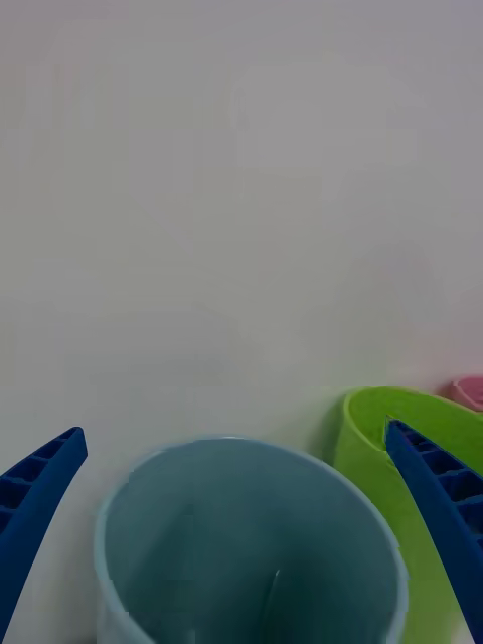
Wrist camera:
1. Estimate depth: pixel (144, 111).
23.3 cm
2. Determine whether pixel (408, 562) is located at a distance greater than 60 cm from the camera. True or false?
false
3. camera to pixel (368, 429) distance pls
43.2 cm
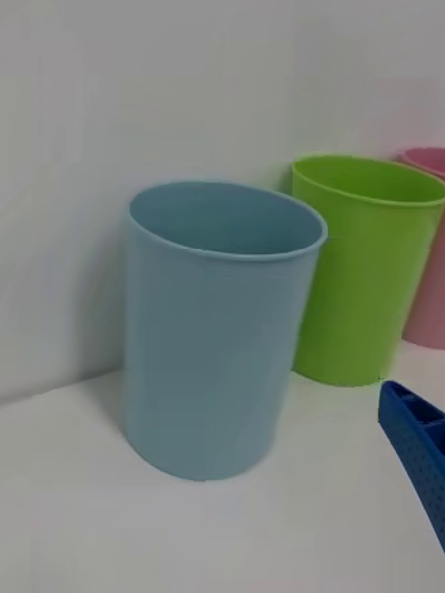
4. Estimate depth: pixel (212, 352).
41.0 cm
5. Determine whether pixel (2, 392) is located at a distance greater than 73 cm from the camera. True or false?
false
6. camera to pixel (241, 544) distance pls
43.1 cm
